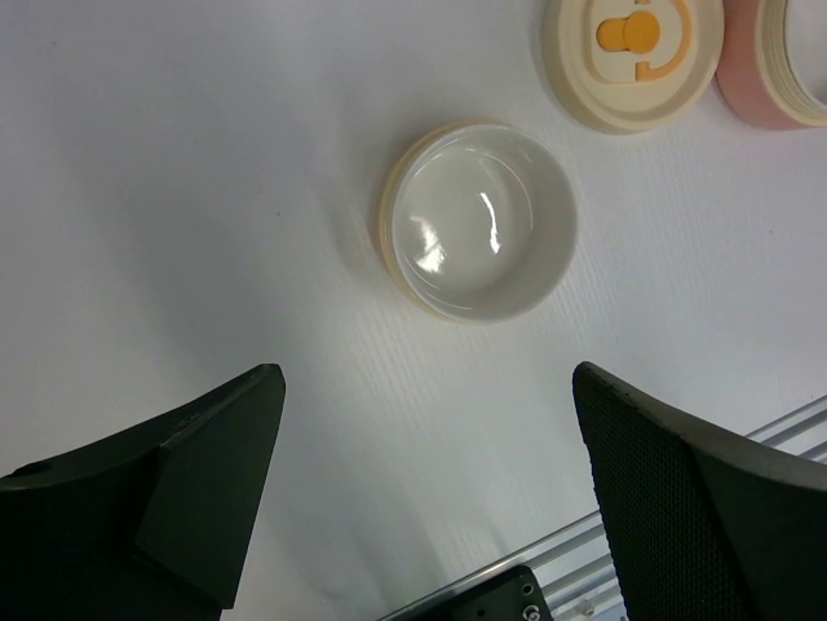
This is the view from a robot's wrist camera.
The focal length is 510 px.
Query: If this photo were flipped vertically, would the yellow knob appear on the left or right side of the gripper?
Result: right
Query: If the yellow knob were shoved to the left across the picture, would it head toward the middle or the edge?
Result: the middle
